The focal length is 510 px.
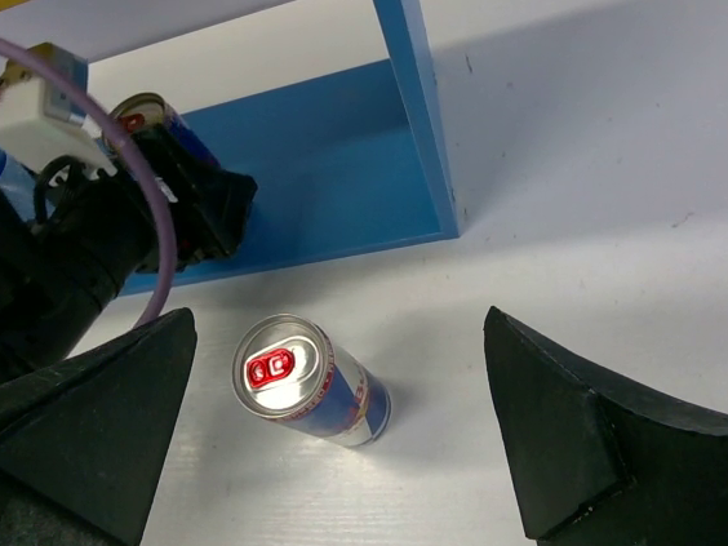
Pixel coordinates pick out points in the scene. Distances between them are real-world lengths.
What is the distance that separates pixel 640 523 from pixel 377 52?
0.497m

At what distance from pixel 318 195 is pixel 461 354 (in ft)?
0.599

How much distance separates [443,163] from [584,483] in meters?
0.262

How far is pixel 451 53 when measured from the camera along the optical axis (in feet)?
1.554

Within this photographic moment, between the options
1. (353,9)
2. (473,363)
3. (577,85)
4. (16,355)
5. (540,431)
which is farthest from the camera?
(353,9)

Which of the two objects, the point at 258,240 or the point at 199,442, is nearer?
the point at 199,442

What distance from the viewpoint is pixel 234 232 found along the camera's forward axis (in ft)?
1.186

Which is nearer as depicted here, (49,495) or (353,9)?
(49,495)

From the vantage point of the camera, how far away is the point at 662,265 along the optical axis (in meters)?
0.344

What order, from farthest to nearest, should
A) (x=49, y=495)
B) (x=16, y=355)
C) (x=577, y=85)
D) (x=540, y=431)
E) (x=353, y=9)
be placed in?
(x=353, y=9)
(x=577, y=85)
(x=16, y=355)
(x=540, y=431)
(x=49, y=495)

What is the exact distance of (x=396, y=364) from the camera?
368mm

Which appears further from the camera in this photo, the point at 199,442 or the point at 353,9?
the point at 353,9

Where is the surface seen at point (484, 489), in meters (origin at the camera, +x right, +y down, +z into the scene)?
(0.075, 0.135, 0.320)

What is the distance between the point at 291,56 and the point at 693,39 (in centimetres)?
36.9

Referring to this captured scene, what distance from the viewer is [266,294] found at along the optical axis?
42.2 centimetres

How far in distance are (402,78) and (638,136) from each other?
9.36 inches

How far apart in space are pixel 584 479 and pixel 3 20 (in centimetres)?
76.3

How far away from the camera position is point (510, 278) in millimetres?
370

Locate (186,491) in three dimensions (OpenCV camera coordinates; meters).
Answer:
(-0.131, 0.160, 0.373)

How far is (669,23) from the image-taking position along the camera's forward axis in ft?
1.382

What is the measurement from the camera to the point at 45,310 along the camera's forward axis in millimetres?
259

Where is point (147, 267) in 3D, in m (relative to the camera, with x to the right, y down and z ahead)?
(-0.153, -0.004, 0.356)

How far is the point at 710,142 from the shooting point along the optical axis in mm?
370
